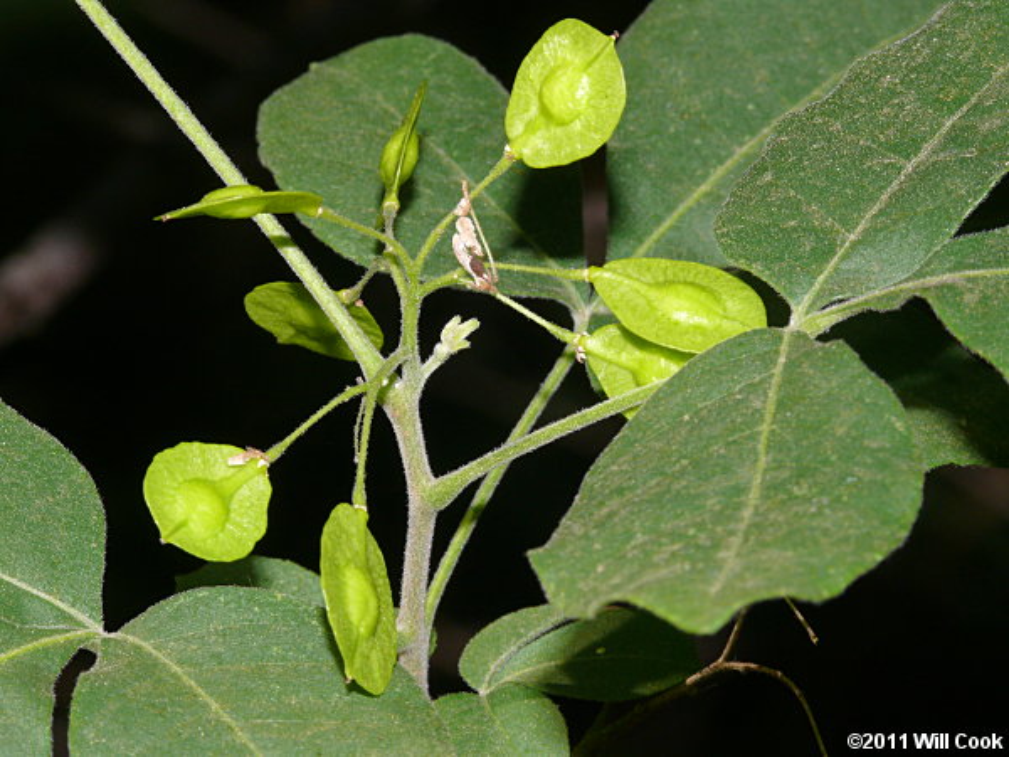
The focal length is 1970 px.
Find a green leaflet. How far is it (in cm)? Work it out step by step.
Pixel: (739, 488)
Opposite edges: (544, 582), (903, 411)
Apparent span = sqrt((903 - 544)^2 + (582 - 411)^2) = 398 px
Actual span ≈ 4.6 cm
Depth = focal length * actual span / apparent span = 1970 * 4.6 / 398 = 22.8 cm
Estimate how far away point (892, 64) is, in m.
0.273
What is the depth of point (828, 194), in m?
0.272
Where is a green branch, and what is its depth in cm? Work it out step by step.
Pixel: (491, 483)
Opposite edges: (427, 621), (569, 349)
Apparent span = sqrt((569 - 427)^2 + (621 - 349)^2) = 307 px
Actual span ≈ 4.7 cm
Depth = focal length * actual span / apparent span = 1970 * 4.7 / 307 = 30.2 cm
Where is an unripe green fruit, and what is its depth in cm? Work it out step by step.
Pixel: (209, 498)
Opposite edges: (148, 466), (264, 530)
Apparent span = sqrt((264 - 148)^2 + (530 - 466)^2) = 132 px
Actual span ≈ 1.7 cm
Depth = focal length * actual span / apparent span = 1970 * 1.7 / 132 = 25.4 cm
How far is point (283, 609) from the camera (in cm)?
26.8
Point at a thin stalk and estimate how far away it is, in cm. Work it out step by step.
Pixel: (417, 525)
Opposite edges: (407, 370), (424, 690)
Apparent span = sqrt((424 - 407)^2 + (690 - 370)^2) = 320 px
Actual span ≈ 4.4 cm
Depth = focal length * actual span / apparent span = 1970 * 4.4 / 320 = 27.1 cm
